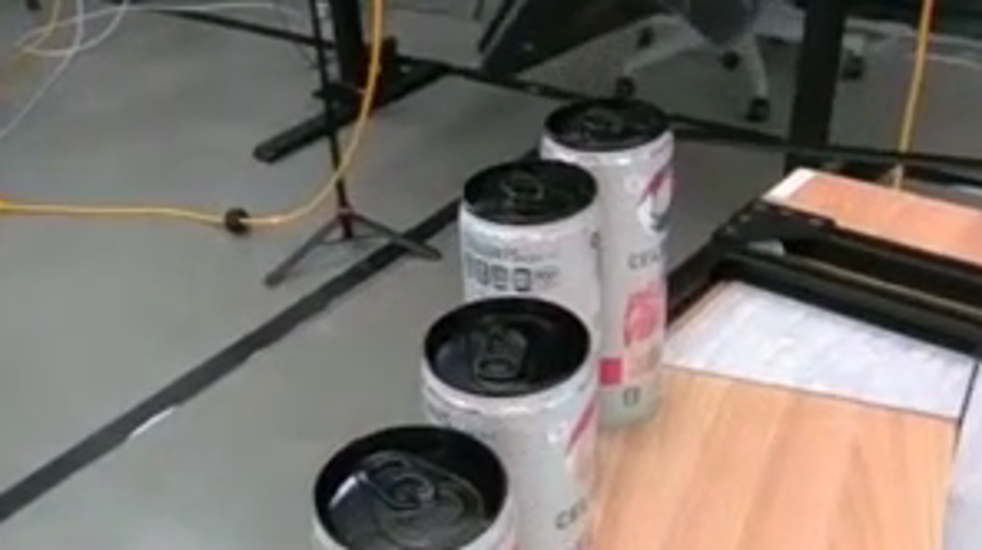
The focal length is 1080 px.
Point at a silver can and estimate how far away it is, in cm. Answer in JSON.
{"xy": [612, 137], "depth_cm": 46.2}
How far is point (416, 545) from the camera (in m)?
0.28
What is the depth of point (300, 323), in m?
2.30
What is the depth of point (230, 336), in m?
2.29
